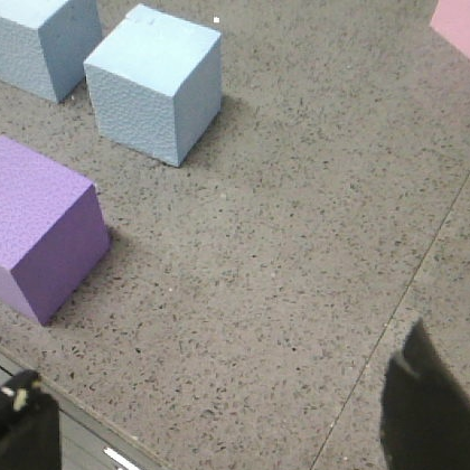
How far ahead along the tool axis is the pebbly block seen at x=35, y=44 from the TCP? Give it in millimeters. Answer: approx. 266 mm
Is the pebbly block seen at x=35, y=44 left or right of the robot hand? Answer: left
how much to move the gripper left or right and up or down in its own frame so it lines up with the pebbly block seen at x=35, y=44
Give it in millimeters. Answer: left 109 mm and up 73 mm
